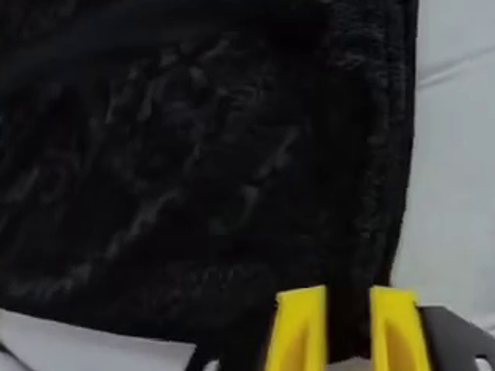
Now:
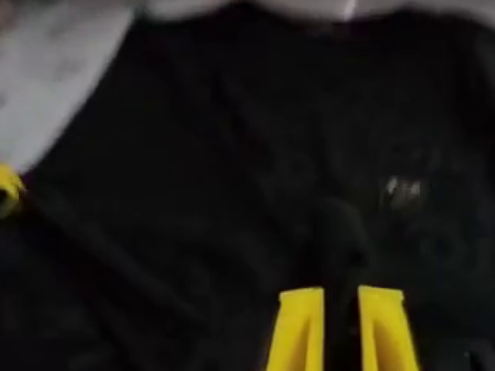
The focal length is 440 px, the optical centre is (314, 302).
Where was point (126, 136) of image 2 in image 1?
[9, 30]
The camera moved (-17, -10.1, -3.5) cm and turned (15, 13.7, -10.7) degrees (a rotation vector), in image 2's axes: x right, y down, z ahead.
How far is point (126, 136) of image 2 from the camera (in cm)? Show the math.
In image 1: (9, 30)
Lens distortion: too large to triangulate
Depth by eye ≈ 35.9 cm
